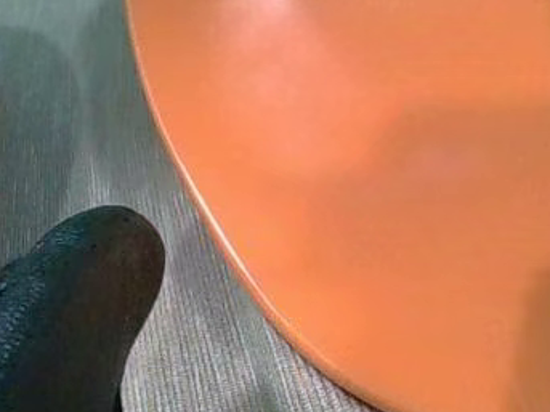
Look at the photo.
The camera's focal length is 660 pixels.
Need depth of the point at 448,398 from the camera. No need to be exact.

10 centimeters

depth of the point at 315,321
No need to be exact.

12 centimeters

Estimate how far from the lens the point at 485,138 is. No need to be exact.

12 centimeters

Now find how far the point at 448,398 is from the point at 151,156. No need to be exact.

11 centimeters

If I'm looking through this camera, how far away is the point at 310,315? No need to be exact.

12 centimeters

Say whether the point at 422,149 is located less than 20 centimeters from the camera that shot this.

yes

